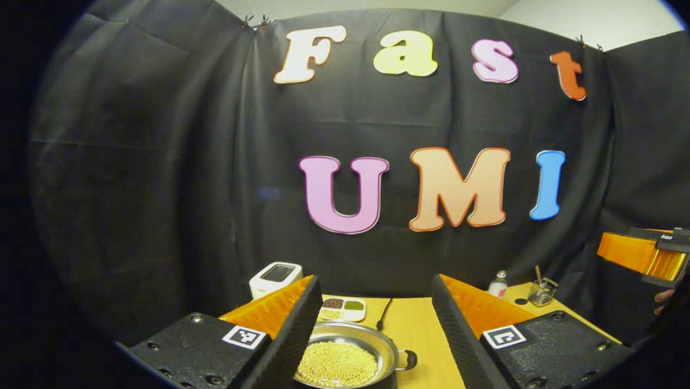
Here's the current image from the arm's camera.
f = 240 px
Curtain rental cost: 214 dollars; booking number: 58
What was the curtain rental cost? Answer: 214 dollars
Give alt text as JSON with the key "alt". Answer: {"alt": "Gripper view of a pan on a table in front of a black curtain with colorful letters"}
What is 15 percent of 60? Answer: It is 9
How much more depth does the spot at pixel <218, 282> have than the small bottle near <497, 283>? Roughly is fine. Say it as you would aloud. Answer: two hundred sixty-one millimetres
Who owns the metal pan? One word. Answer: Unknown
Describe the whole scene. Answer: A gripper with black and orange jaws faces a yellowish table holding a metal pan of small pale yellow pieces, a white device and a few small containers. Behind the table, a black curtain displays large colorful letters spelling "Fast UMI". Part of another orange and black gripper is visible at the right.
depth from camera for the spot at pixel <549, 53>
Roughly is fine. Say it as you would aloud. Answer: five hundred eleven millimetres
